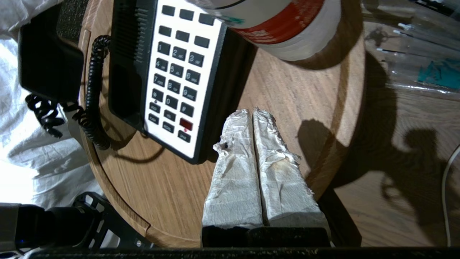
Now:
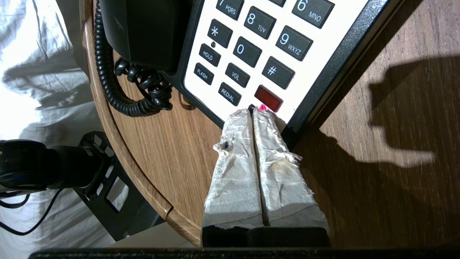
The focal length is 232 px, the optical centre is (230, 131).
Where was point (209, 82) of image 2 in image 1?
[157, 123]
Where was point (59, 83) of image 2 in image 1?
[56, 152]
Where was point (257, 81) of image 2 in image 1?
[179, 116]
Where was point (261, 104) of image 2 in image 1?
[183, 128]
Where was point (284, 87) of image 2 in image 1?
[191, 116]
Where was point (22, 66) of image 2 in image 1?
[25, 142]
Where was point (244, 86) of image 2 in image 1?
[174, 120]
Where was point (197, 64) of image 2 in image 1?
[149, 114]
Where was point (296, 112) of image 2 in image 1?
[199, 127]
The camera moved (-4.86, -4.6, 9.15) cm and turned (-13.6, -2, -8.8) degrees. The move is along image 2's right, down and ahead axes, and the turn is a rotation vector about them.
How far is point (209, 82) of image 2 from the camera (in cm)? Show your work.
In image 1: (157, 123)
Lens distortion: small
With the camera's turn undone = (157, 123) rotated by (13.6, 2, 8.8) degrees = (169, 56)
Shift in x = 169 − 209 = -40 px
Pixels from centre = 169 − 230 = -61 px
Depth = (focal length × move right − pixels from centre × move ahead) / shift = (232 × (-4.86) − (-61) × 9.15) / (-40) = (-1127.52 − (-558.15)) / (-40) = -569.37 / (-40) = 14.2 cm
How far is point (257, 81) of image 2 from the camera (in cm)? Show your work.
In image 1: (179, 116)
Lens distortion: small
With the camera's turn undone = (179, 116) rotated by (13.6, 2, 8.8) degrees = (193, 52)
Shift in x = 193 − 257 = -64 px
Pixels from centre = 193 − 230 = -37 px
Depth = (focal length × move right − pixels from centre × move ahead) / shift = (232 × (-4.86) − (-37) × 9.15) / (-64) = (-1127.52 − (-338.55)) / (-64) = -788.97 / (-64) = 12.3 cm
